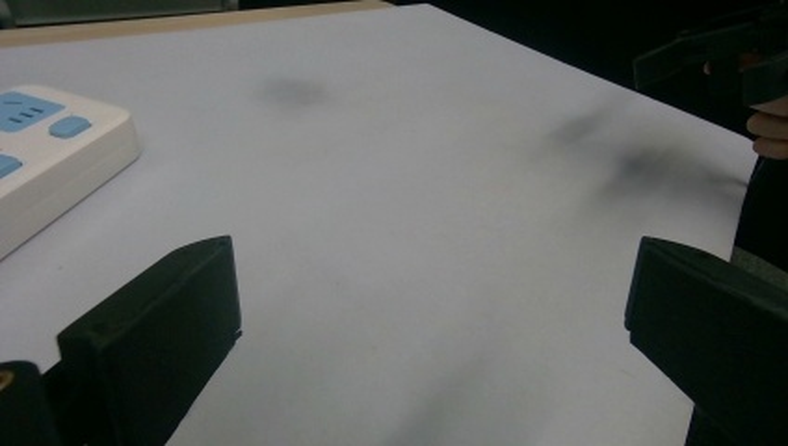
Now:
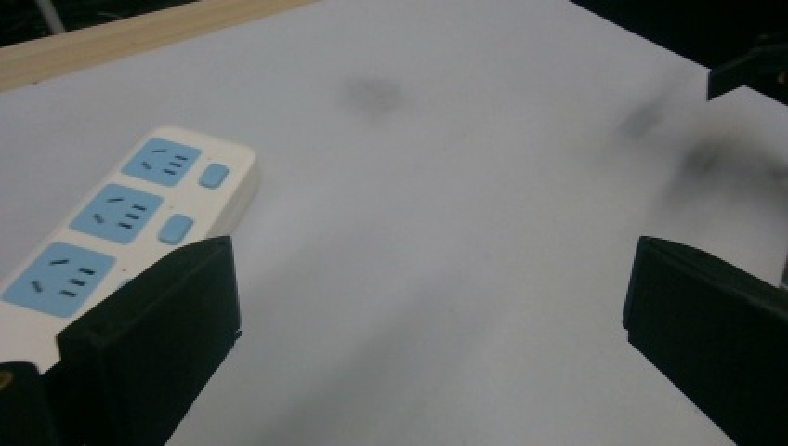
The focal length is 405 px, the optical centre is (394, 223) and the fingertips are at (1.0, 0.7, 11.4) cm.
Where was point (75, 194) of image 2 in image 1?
out of view
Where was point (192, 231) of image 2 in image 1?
[18, 172]
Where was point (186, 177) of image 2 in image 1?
[34, 126]
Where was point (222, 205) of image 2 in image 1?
[67, 154]
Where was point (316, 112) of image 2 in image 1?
[226, 100]
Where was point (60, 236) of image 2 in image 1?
out of view
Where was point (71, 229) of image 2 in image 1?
out of view
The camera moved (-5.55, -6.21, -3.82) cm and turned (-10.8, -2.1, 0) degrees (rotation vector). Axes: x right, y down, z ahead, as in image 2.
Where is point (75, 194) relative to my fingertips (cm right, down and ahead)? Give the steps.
Same point in image 1: out of view, so can't triangulate
Depth by eye: about 25.4 cm
Right of the camera: about -20.3 cm
Down from the camera: about -1.9 cm
Offset = (right, down, depth) - fingertips = (-20.3, -1.9, 25.4) - (1.0, 0.7, 11.4) = (-21.3, -2.6, 14.0) cm
Between the fingers? no
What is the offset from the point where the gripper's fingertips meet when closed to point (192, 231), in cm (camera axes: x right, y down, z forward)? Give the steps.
Same point in image 1: (18, 172)
Lens distortion: small
With the camera's turn undone = (18, 172) rotated by (10.8, 2.1, 0) degrees = (30, 95)
Disparity in x = 30 - 192 = -162 px
Pixels from centre = 30 - 394 = -364 px
Depth = (focal length * move right - pixels from centre * move ahead) / disparity = (405 * (-5.55) - (-364) * (-3.82)) / (-162) = (-2247.75 - 1390.48) / (-162) = -3638.23 / (-162) = 22.5 cm
Right of the camera = (x - centre x) * depth / focal length = (192 - 394) * 22.5 / 405 = -11.2 cm
Down from the camera = (y - centre y) * depth / focal length = (231 - 223) * 22.5 / 405 = 0.4 cm
Offset = (right, down, depth) - fingertips = (-11.2, 0.4, 22.5) - (1.0, 0.7, 11.4) = (-12.2, -0.3, 11.1) cm
Between the fingers? no
